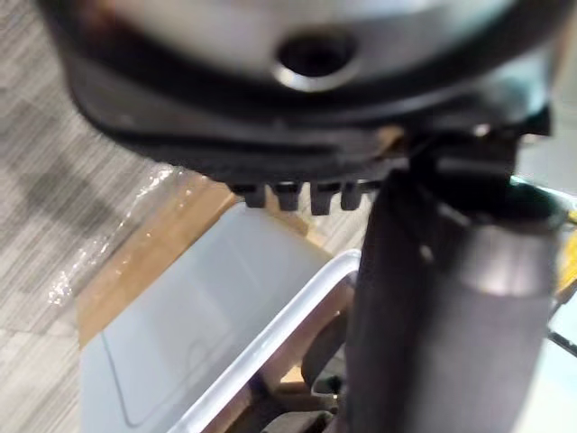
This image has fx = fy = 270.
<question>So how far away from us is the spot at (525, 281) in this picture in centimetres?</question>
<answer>3.9 centimeters</answer>
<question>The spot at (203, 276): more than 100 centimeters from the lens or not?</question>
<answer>No</answer>
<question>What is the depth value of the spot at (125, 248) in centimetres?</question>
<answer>69.9 centimeters</answer>
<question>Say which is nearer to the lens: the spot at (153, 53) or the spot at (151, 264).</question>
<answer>The spot at (153, 53)</answer>
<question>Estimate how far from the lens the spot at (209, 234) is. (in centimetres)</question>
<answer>56.6 centimeters</answer>
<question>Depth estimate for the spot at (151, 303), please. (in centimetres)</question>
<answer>54.2 centimeters</answer>
